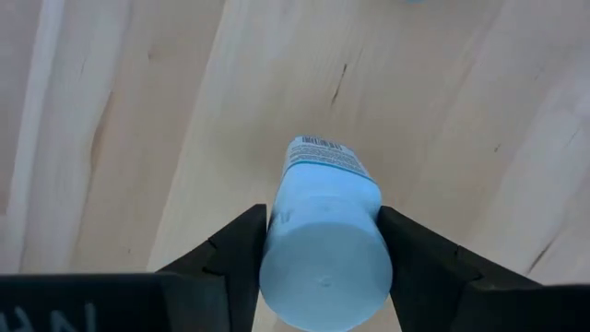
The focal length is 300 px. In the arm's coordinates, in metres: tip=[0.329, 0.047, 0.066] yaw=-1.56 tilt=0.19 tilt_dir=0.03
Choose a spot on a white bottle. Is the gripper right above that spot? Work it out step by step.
White bottle: at (326, 272)
Going straight down, the gripper lands at: (325, 220)
Error right in the picture ≈ -0.002 m
Error up in the picture ≈ -0.007 m
Picture right, in the arm's axes = (cos(yaw), sin(yaw)) = (cos(-1.56), sin(-1.56)) = (0.011, -1.000)
Picture up, in the arm's axes = (-sin(yaw), cos(yaw)) = (1.000, 0.011)
Move = error right · picture right + error up · picture up = -0.002 · (0.011, -1.000) + (-0.007) · (1.000, 0.011) = (-0.007, 0.002) m
Goal = tip + move = (0.329, 0.047) + (-0.007, 0.002) = (0.322, 0.049) m
Distance to move = √((-0.007)² + 0.002²) = 0.007 m
Lined up (within 0.02 m)? 0.007 < 0.02, so yes
